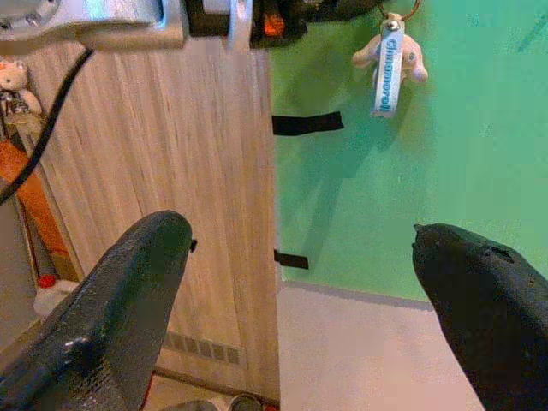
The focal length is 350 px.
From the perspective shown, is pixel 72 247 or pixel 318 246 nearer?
pixel 318 246

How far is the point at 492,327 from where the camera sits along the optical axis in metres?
0.070

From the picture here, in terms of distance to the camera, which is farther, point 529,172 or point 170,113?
point 170,113

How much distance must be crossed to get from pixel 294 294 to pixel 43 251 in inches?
37.06

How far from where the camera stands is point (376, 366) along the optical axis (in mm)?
412

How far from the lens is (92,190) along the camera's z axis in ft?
2.357

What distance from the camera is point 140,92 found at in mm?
558

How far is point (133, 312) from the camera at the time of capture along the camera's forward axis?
0.066 m

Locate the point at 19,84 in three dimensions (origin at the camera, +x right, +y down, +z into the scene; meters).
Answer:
(-0.479, -0.220, 0.651)

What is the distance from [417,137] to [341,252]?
13.3 cm

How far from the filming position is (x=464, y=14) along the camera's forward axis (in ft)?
0.755

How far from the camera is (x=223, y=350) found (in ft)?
2.603

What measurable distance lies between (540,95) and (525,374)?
0.816ft

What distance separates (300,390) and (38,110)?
699 millimetres

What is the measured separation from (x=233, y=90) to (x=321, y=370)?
0.400 metres

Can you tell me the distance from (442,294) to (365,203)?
23.1 centimetres

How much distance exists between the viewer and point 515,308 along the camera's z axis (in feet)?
0.211

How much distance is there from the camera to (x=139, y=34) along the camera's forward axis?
0.565 ft

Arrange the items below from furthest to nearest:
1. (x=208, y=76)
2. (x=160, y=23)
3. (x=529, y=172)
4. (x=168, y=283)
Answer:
1. (x=208, y=76)
2. (x=529, y=172)
3. (x=160, y=23)
4. (x=168, y=283)

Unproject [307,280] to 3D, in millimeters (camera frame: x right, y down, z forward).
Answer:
(37, 86, 378)

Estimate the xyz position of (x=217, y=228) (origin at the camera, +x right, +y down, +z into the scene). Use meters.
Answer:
(-0.101, 0.049, 0.626)

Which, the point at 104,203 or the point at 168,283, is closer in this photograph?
the point at 168,283

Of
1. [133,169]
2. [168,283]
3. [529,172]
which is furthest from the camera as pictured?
[133,169]
